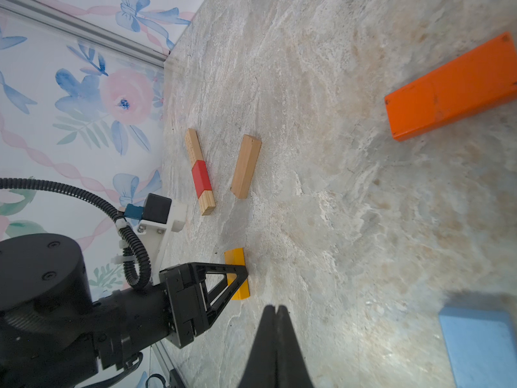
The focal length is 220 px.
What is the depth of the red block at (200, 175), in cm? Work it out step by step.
Physical span ≈ 5.6 cm
Edges: (197, 160), (204, 190)
Span in pixels = √((204 − 197)² + (190 − 160)²) = 31 px
Distance from the camera = focal length × physical span ÷ span in pixels = 220 × 5.6 ÷ 31 = 39.7 cm
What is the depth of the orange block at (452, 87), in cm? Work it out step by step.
Physical span ≈ 3.1 cm
Edges: (444, 65), (463, 117)
Span in pixels = √((463 − 444)² + (117 − 65)²) = 55 px
Distance from the camera = focal length × physical span ÷ span in pixels = 220 × 3.1 ÷ 55 = 12.4 cm
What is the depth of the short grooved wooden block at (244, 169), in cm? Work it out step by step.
Physical span ≈ 7.7 cm
Edges: (237, 197), (253, 136)
Span in pixels = √((253 − 237)² + (197 − 136)²) = 63 px
Distance from the camera = focal length × physical span ÷ span in pixels = 220 × 7.7 ÷ 63 = 26.9 cm
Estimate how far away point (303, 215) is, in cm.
22.4
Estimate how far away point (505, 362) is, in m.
0.107
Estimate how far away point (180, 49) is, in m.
0.511
